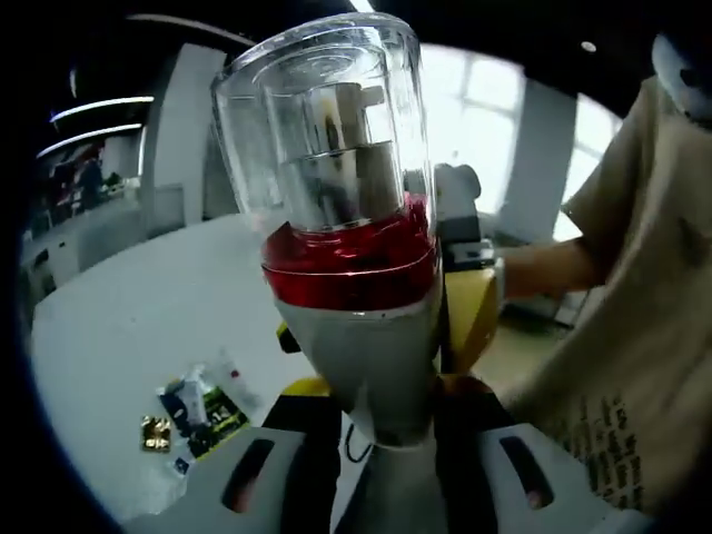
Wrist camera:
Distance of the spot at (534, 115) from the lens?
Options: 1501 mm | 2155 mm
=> 1501 mm
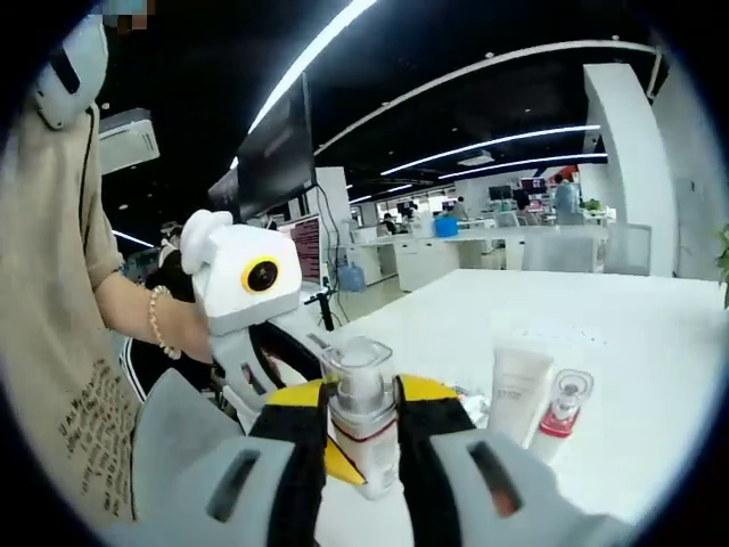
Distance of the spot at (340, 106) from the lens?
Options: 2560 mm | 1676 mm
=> 2560 mm
